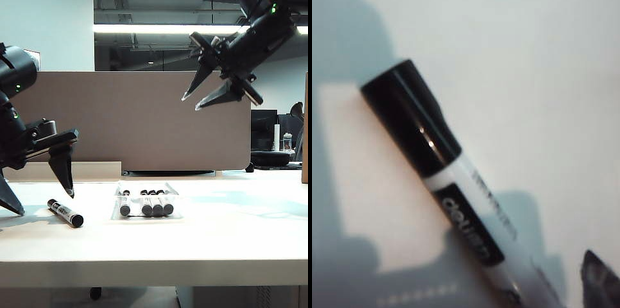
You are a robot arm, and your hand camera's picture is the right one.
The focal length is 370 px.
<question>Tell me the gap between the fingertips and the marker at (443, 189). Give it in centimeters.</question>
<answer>2.0 cm.</answer>
